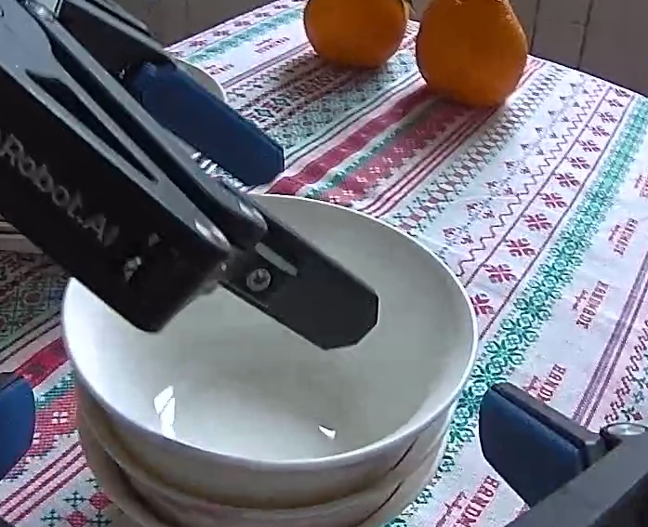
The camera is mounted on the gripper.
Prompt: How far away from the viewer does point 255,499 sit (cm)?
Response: 15.6 cm

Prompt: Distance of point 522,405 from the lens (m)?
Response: 0.121 m

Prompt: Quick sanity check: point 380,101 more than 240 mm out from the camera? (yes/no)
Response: yes

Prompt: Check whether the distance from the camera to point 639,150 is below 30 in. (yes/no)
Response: yes

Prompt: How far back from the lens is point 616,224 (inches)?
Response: 15.2 in

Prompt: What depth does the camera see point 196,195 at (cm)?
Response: 12.0 cm

